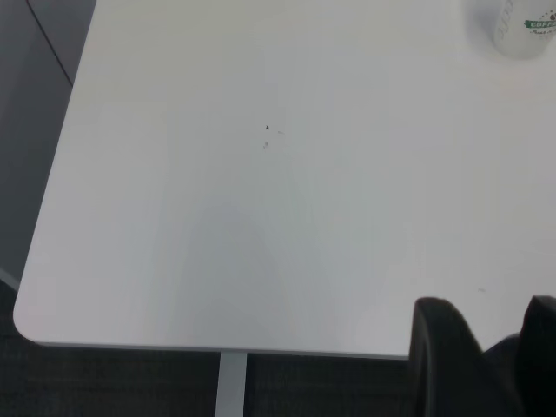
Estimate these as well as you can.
Measured from the camera, the surface at (191,219) is 51.2 centimeters away.
Of the surface at (537,53) and the surface at (218,303), the camera is farther from the surface at (537,53).
Measured from the camera, the surface at (328,379) is 115.5 centimeters away.
The camera sees the surface at (155,169) at a depth of 53.6 centimeters.
The image puts the surface at (83,315) at a depth of 47.2 centimeters.
distance from the surface at (218,303) to the surface at (155,169) is roughly 15.6 centimeters
The distance from the camera to the surface at (90,279) is 48.7 centimeters.
